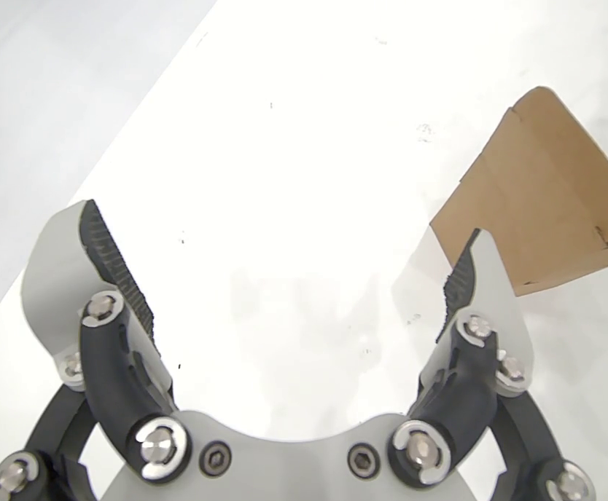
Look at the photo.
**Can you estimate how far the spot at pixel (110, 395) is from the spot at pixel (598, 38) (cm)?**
About 58.0 cm, straight-line.

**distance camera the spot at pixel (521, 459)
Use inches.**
Maybe 3.1 in.

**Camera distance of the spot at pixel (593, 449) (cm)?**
Roughly 26.6 cm.

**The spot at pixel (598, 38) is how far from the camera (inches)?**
Looks like 15.3 in.

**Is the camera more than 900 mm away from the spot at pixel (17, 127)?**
Yes.

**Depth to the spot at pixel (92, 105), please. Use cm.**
About 125.4 cm.

